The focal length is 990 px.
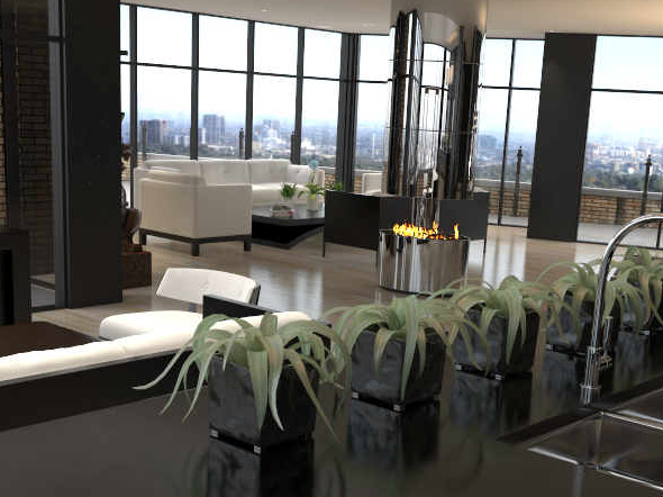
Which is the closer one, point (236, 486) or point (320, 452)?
point (236, 486)

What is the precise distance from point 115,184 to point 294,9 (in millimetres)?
4961

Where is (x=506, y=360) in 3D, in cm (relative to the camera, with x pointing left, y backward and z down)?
(-41, -230, 26)

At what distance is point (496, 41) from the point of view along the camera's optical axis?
49.0 feet

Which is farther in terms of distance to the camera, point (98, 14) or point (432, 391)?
point (98, 14)

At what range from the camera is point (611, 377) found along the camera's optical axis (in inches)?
92.6

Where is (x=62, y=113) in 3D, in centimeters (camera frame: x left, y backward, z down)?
(201, -767, -100)

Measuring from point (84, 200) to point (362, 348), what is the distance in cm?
612

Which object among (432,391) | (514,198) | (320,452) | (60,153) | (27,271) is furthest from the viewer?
(514,198)

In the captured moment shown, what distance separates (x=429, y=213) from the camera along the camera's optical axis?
9.14 metres

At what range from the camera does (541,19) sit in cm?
1169

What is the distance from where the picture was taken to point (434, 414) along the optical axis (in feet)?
6.55

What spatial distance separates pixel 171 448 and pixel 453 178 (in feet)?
24.1

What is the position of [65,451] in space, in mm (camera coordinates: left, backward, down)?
(458, -1702, 350)

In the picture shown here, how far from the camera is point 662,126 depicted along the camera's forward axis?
13.1 meters

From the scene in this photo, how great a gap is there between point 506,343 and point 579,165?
38.0 feet

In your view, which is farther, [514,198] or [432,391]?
[514,198]

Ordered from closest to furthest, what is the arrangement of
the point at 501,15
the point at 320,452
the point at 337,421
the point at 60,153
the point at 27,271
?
1. the point at 320,452
2. the point at 337,421
3. the point at 27,271
4. the point at 60,153
5. the point at 501,15

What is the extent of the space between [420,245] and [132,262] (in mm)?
2571

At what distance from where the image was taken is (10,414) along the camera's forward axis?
3.21 m

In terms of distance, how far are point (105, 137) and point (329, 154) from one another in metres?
8.02

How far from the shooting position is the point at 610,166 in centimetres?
1335

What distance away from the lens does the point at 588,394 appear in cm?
218
